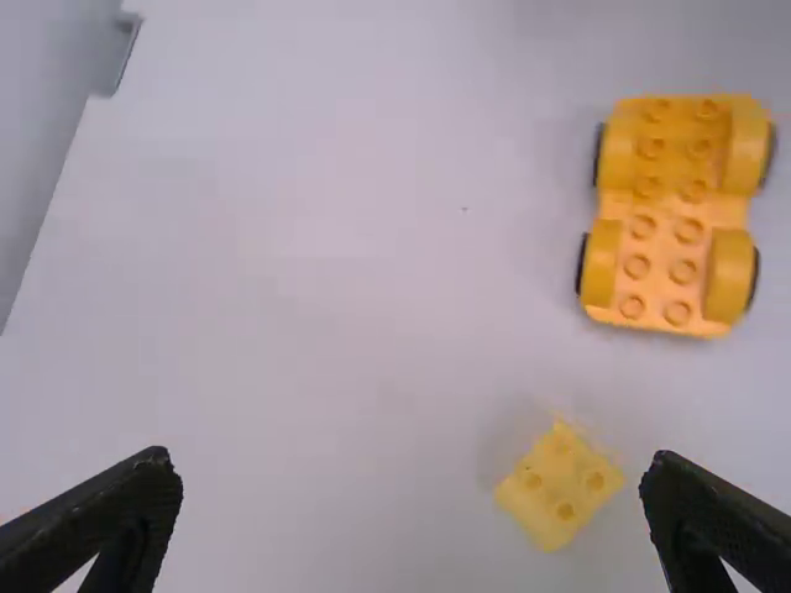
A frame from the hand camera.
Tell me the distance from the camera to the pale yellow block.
187 millimeters
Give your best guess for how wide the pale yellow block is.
44 millimeters
